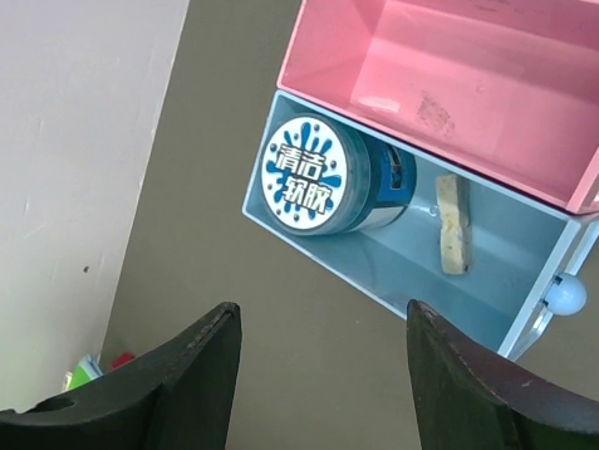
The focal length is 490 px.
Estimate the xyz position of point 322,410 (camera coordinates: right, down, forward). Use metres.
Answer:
(0.016, 0.133, 0.346)

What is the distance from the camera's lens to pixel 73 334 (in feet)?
1.61

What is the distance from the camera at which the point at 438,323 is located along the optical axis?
119 mm

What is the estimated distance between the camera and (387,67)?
0.31 m

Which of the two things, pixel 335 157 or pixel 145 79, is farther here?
pixel 145 79

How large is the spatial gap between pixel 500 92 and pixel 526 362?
149 millimetres

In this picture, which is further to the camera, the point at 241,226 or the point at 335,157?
the point at 241,226

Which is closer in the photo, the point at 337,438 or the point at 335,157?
the point at 335,157

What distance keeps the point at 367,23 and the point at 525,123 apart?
11.4 centimetres

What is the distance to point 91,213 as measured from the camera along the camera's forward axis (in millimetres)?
448

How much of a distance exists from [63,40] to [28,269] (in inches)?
7.55

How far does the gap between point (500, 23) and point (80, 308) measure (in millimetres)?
435

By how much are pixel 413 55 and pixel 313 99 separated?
0.08 m

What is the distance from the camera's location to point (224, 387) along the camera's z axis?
12.5cm

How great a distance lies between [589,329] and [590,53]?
0.14 m

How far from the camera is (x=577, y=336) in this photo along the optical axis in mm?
245

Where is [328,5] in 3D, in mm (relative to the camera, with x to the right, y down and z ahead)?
(16, -120, 275)

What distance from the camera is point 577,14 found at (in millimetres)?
198

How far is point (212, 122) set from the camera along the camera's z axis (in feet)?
1.35

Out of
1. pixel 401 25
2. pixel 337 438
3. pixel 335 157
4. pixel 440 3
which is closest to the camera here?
pixel 335 157

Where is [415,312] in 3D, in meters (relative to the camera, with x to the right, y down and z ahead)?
(0.032, 0.024, 0.133)

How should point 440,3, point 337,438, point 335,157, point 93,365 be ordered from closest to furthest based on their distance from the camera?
point 335,157 → point 440,3 → point 337,438 → point 93,365

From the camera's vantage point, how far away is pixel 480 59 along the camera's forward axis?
10.79 inches
